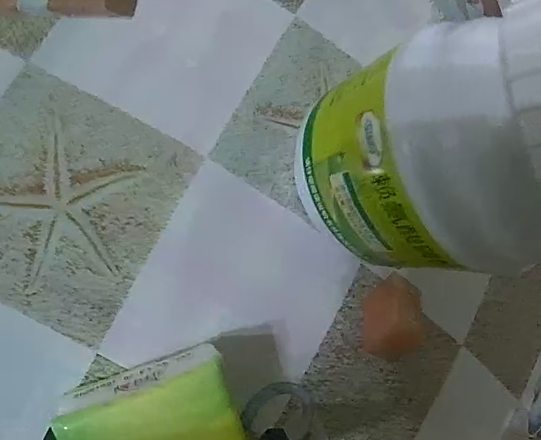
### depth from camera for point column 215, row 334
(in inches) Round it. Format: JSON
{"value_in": 4}

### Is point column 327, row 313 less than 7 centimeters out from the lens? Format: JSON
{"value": false}

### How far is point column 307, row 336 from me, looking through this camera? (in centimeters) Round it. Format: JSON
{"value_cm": 12}

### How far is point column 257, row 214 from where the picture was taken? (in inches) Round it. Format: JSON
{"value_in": 5}

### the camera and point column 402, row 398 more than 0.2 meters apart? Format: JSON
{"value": false}

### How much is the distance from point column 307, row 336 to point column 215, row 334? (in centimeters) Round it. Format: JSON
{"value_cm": 3}

